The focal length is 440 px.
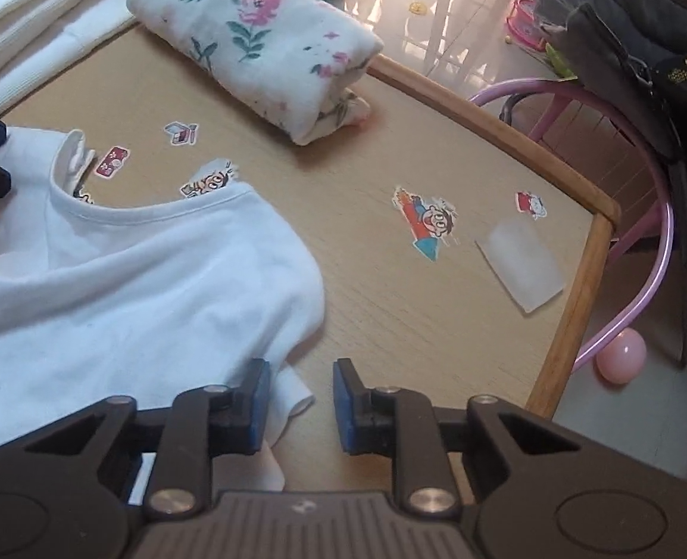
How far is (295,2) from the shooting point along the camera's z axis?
19.6 centimetres

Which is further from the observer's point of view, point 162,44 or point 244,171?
point 162,44

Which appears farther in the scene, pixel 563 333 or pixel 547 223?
pixel 547 223

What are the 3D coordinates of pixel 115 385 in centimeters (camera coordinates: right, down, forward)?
(-8.4, 4.0, 14.6)

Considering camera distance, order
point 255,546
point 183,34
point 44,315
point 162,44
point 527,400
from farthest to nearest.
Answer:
1. point 162,44
2. point 183,34
3. point 527,400
4. point 44,315
5. point 255,546

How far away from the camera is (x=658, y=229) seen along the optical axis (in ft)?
1.613

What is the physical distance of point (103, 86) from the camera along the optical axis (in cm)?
22.6

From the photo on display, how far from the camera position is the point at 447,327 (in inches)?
7.69

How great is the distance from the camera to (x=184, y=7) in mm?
205

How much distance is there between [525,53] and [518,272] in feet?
3.884

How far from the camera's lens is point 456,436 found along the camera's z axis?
0.090 metres

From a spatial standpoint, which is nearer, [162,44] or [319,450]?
[319,450]

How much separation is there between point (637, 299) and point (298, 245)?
1.511 ft

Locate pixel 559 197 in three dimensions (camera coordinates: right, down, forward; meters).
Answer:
(0.131, -0.048, 0.241)

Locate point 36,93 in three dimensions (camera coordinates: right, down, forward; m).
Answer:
(-0.197, -0.121, 0.218)

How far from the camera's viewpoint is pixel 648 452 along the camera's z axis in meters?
0.660

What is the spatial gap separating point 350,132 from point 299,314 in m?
0.113

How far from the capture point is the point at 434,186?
0.746 feet

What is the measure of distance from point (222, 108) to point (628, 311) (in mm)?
491

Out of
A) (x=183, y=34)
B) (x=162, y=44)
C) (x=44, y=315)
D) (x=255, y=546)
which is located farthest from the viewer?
(x=162, y=44)

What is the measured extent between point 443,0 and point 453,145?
1231 mm

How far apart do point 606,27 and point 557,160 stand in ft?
0.705

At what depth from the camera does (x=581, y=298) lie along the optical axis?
0.211 meters
